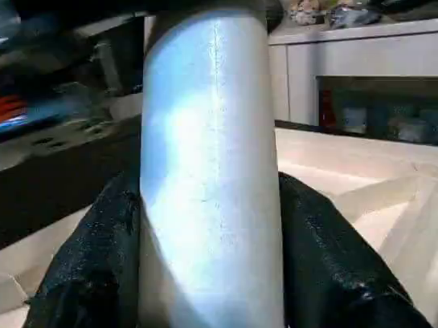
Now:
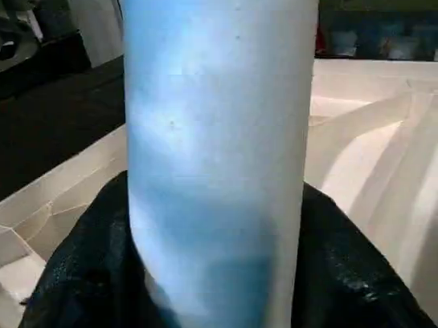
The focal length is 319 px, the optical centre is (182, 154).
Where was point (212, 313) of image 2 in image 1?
out of view
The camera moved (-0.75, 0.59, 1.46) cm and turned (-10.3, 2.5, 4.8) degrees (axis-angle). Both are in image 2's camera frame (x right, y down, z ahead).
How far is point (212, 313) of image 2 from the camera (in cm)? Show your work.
In image 1: out of view, so can't triangulate
Depth ≈ 7.0 cm
